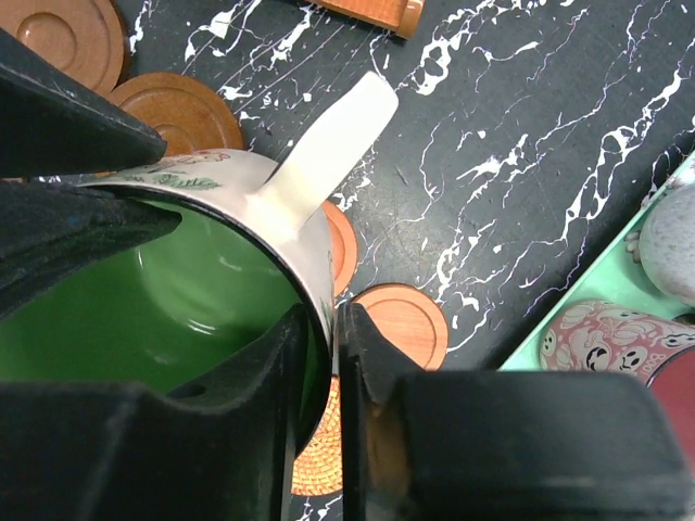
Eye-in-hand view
The depth at the surface at column 419, row 343 is 0.342 metres.
The range from the camera to the surface at column 78, row 357 is 0.139 metres.
In the depth comparison of the surface at column 267, row 193 and the surface at column 576, row 188, the closer one is the surface at column 267, row 193.
Along the camera's viewing axis, the surface at column 139, row 236 is 0.106 metres out.
Looking at the surface at column 319, row 231 and the surface at column 364, row 99, the camera sits closer to the surface at column 364, row 99.
